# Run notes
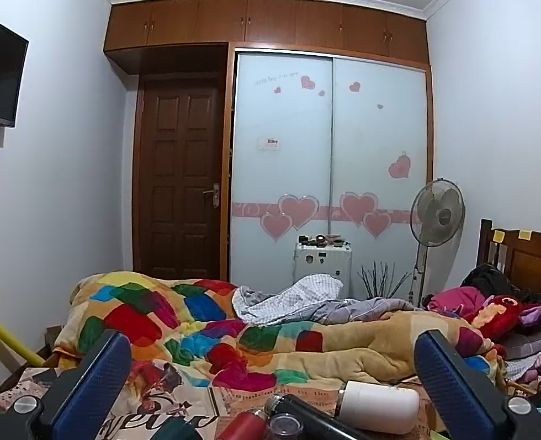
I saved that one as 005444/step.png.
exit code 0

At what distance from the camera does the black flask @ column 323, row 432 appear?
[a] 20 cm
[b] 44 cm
[b] 44 cm

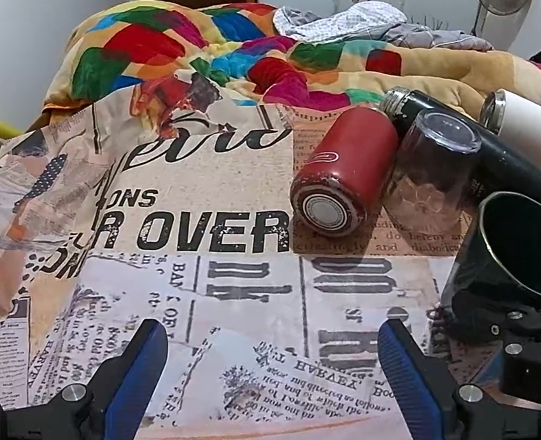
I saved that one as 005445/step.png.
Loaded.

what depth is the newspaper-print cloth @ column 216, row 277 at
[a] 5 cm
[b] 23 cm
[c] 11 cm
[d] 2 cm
[b] 23 cm

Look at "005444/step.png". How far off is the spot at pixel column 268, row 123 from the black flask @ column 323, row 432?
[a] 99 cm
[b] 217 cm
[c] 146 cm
[b] 217 cm

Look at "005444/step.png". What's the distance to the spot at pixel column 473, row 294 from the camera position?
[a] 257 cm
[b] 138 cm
[b] 138 cm

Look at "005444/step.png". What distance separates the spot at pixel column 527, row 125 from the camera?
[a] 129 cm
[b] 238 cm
[a] 129 cm

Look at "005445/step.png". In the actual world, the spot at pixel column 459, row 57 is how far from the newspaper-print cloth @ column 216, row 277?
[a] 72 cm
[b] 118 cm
[a] 72 cm

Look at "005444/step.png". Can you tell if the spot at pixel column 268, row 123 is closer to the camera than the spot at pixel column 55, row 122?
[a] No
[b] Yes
[a] No

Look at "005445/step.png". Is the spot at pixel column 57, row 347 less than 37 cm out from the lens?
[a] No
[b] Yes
[b] Yes

